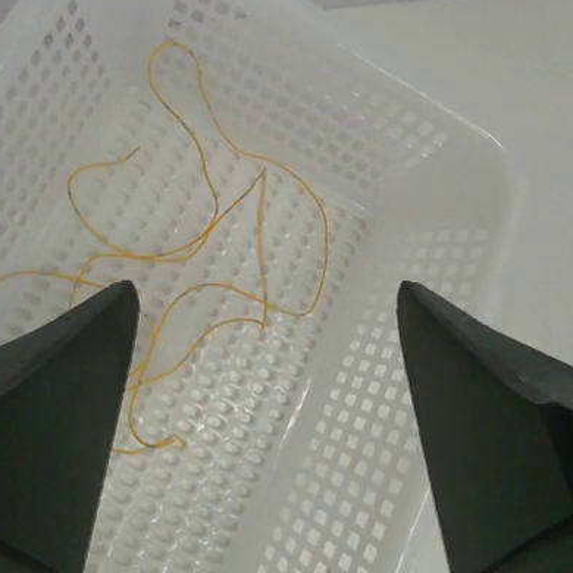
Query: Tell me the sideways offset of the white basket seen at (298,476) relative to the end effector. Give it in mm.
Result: right by 31 millimetres
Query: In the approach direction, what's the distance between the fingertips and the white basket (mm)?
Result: roughly 21 millimetres
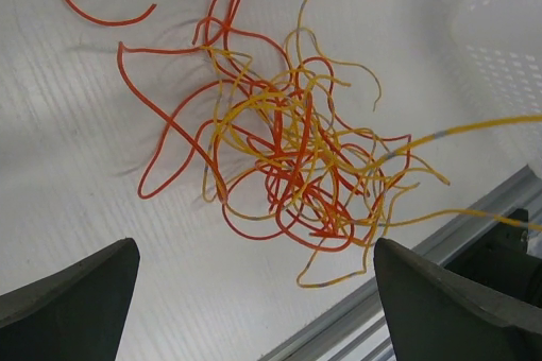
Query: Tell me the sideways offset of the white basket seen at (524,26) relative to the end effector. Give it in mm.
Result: right by 199 millimetres
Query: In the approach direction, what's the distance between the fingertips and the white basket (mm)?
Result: roughly 194 millimetres
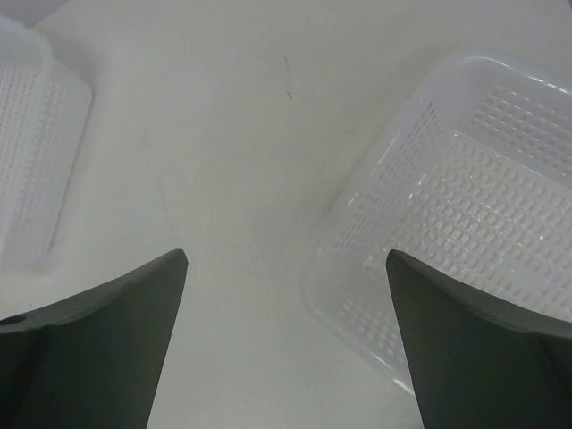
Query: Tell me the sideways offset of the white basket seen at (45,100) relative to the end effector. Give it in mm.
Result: left by 301 millimetres
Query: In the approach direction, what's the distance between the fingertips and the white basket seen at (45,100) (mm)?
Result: roughly 297 millimetres
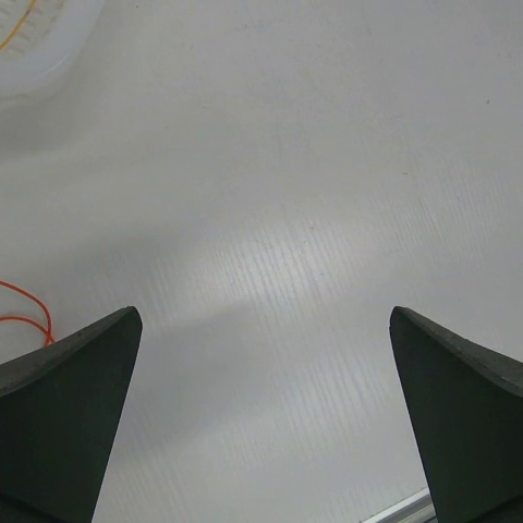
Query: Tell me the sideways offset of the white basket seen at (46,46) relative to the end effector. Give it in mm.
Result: left by 88 millimetres
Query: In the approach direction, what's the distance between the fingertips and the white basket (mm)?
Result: roughly 95 millimetres
